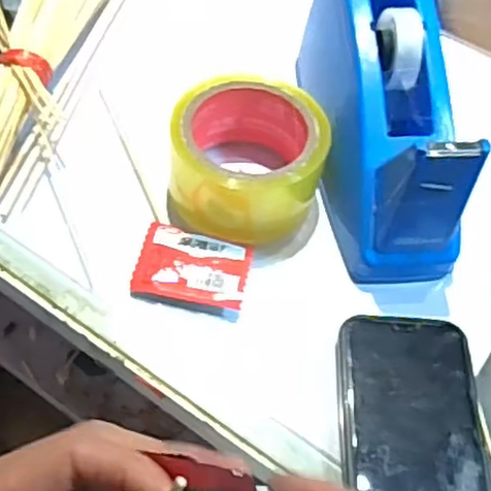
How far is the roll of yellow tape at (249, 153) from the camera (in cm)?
45.3
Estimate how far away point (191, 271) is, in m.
0.427
